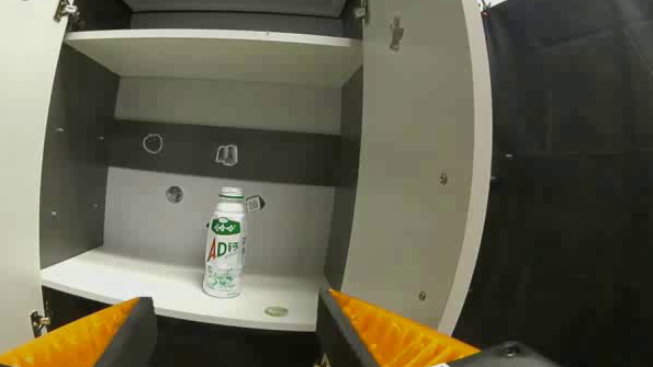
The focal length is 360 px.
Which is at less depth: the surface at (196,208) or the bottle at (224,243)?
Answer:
The bottle at (224,243).
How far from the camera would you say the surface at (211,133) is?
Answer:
Roughly 27.9 inches.
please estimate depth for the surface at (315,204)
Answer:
Roughly 29.9 inches.
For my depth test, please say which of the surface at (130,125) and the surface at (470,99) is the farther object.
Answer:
The surface at (130,125).
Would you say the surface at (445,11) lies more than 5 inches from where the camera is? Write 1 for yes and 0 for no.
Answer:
1
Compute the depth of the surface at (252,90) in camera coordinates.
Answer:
Roughly 28.2 inches.
